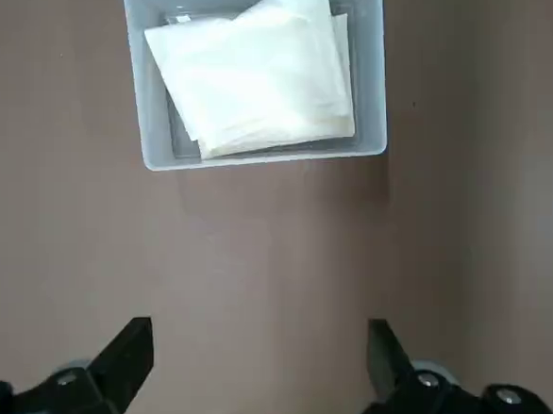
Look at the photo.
camera-to-surface at (428, 196) distance: 59 centimeters.
farther from lens, the surface at (214, 35) or the surface at (27, 387): The surface at (27, 387).
distance from camera to the folded tablecloth located at (257, 79): 51 centimeters.
